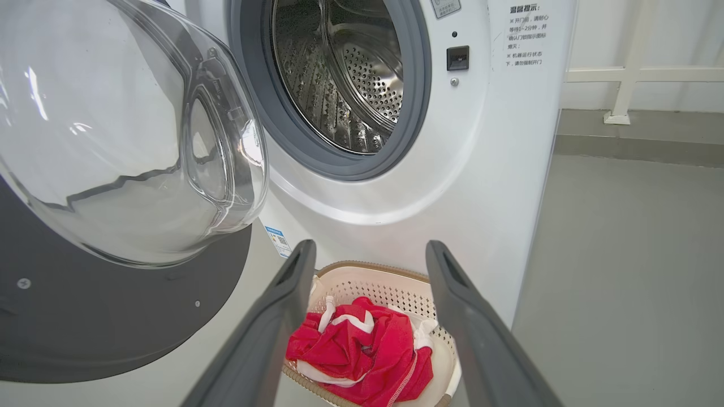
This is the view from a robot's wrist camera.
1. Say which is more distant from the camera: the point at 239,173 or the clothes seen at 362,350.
Of the point at 239,173 and the clothes seen at 362,350, the one sitting further away is the clothes seen at 362,350.
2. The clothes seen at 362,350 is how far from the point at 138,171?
The estimated distance from the clothes seen at 362,350 to the point at 138,171 is 403 millimeters.
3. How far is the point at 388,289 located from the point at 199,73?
The distance of the point at 388,289 from the point at 199,73 is about 456 millimeters.
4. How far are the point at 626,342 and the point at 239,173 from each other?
Straight-line distance, the point at 626,342 to the point at 239,173: 666 millimeters.
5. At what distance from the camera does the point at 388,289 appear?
From the lens, the point at 388,289 is about 536 millimeters away.
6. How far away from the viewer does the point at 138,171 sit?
The point at 138,171 lies at roughly 237 millimeters from the camera.
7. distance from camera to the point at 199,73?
The depth of the point at 199,73 is 300 millimeters.
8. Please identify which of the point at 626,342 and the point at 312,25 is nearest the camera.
In the depth comparison of the point at 626,342 and the point at 312,25, the closer one is the point at 626,342.
